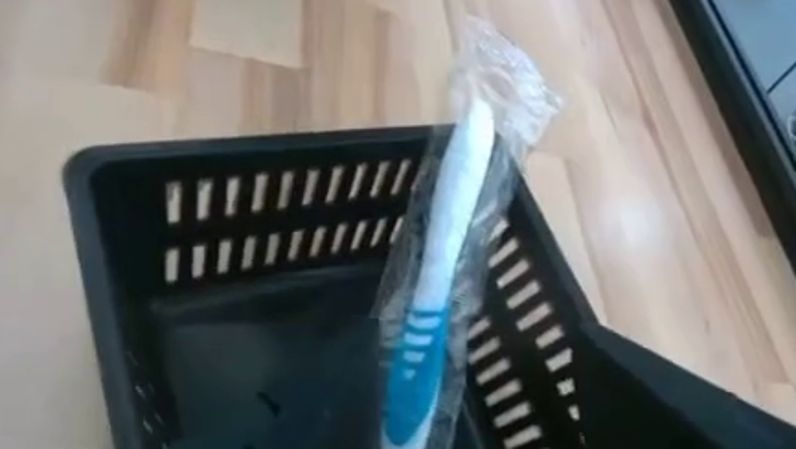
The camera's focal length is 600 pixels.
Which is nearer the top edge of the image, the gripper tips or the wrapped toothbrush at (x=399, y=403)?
the gripper tips

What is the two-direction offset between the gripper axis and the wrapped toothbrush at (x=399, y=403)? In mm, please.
18 millimetres to the left; 29 millimetres down

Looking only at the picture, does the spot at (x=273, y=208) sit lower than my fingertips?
no

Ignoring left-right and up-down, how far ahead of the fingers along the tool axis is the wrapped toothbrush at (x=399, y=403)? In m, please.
0.022 metres

